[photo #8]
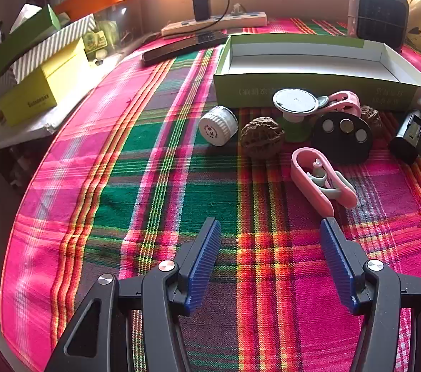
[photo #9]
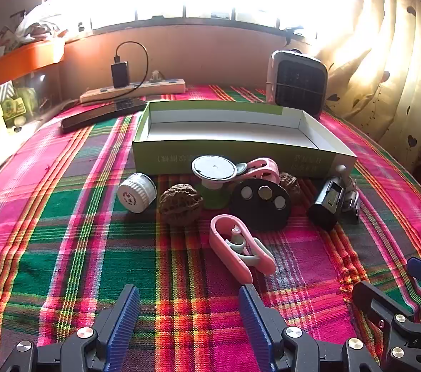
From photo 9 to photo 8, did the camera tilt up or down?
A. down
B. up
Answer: A
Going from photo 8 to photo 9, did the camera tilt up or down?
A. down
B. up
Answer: B
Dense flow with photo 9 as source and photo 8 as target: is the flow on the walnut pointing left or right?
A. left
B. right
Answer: B
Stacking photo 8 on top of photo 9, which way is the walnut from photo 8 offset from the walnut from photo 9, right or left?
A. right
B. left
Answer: A
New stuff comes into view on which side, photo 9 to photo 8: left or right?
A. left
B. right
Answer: A
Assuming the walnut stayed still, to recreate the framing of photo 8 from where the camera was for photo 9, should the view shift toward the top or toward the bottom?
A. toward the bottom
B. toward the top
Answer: A
